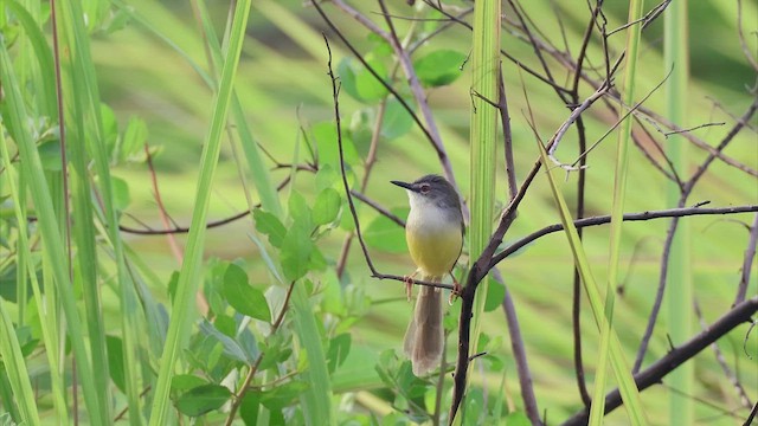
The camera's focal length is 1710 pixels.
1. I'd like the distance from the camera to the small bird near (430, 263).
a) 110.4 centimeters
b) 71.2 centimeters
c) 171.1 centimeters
a
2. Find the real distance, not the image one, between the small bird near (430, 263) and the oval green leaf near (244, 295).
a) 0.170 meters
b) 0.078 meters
a
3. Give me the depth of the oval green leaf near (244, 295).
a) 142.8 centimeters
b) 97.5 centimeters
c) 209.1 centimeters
b
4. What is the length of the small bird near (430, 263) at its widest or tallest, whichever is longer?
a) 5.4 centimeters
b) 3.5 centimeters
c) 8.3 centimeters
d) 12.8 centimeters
d
